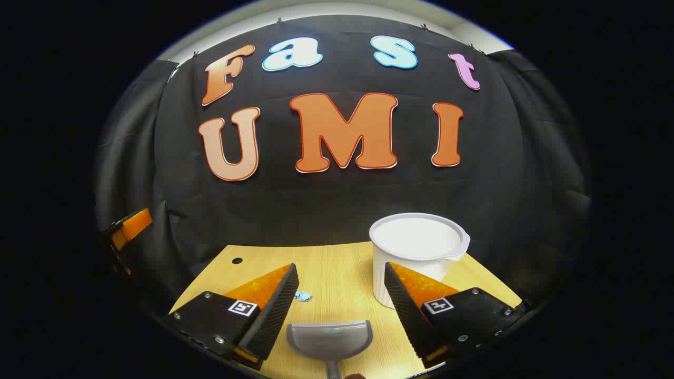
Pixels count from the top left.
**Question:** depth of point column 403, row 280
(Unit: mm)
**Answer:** ~97 mm

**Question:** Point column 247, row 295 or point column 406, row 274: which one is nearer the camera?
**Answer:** point column 247, row 295

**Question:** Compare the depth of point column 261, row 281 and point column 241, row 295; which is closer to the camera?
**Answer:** point column 241, row 295

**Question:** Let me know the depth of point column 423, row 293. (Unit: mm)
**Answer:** ~73 mm

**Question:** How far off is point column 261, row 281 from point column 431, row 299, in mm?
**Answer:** ~120 mm

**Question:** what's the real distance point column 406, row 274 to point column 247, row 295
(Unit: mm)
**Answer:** ~119 mm

